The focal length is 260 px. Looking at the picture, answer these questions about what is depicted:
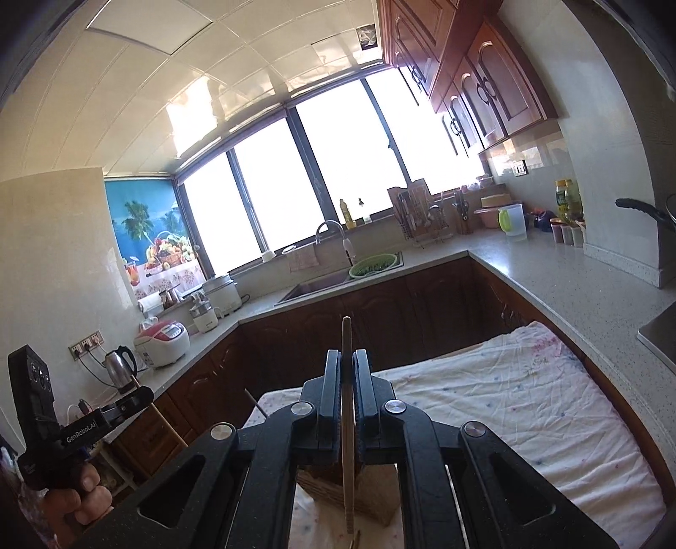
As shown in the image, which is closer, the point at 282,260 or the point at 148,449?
the point at 148,449

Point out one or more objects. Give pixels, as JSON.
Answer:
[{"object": "kettle", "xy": [121, 366]}]

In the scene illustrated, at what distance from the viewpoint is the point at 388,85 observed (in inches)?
62.82

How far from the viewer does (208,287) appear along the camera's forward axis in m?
1.83

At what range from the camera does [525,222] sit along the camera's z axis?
3.705ft

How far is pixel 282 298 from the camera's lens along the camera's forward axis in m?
1.70

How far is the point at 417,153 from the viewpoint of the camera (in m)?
1.74

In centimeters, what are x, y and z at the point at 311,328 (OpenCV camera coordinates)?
(-18.8, 22.3, 149.9)

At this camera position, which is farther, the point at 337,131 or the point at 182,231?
the point at 182,231

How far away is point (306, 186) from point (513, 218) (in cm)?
157.3

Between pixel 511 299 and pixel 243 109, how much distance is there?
89.17 inches

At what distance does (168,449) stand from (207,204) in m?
2.14

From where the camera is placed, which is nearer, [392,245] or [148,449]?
[148,449]

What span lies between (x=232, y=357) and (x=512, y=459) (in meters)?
1.60

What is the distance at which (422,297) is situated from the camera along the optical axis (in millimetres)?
1321

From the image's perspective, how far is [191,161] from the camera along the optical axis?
2.01 meters

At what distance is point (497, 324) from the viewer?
3.236 feet

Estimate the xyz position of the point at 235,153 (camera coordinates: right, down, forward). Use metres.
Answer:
(-0.983, -1.243, 2.000)
